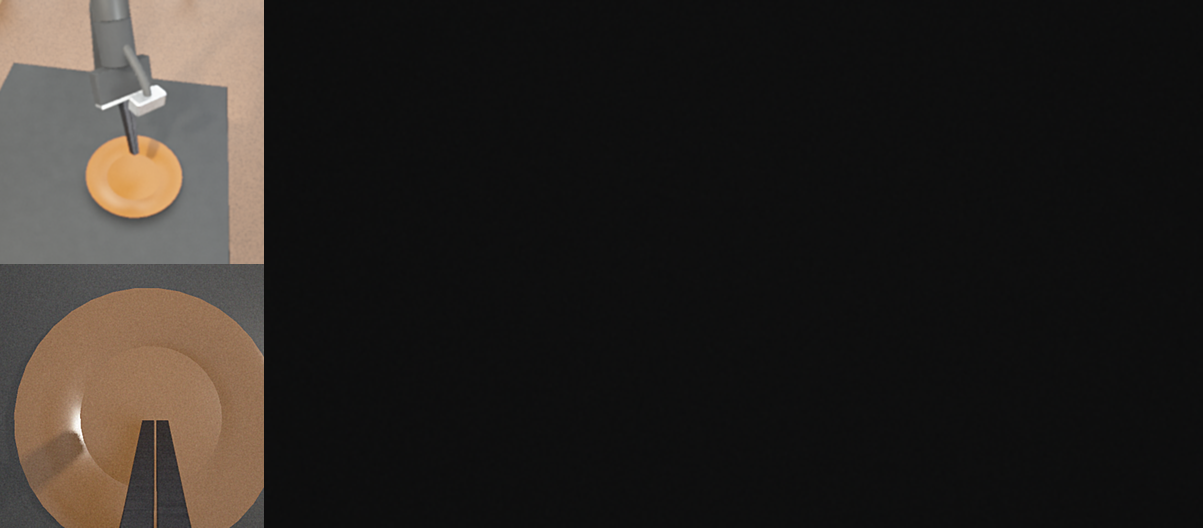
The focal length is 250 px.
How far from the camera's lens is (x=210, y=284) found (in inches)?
7.49

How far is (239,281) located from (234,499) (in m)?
0.16

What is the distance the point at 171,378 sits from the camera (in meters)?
0.18

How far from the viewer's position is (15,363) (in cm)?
18.0

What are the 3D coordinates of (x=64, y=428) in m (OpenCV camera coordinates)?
(-0.044, 0.021, 0.169)

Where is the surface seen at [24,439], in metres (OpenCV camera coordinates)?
(-0.067, 0.027, 0.163)

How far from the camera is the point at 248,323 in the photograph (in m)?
0.19

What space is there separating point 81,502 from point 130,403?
0.07 metres

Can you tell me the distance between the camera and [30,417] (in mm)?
165

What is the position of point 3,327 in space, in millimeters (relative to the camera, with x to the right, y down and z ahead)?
(-89, -48, 182)

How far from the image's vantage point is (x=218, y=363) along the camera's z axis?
6.94 inches

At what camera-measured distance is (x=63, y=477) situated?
0.537 feet

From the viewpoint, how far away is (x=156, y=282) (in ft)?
0.62

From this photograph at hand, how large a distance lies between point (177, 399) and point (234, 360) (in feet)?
0.16

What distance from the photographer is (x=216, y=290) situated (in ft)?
0.62
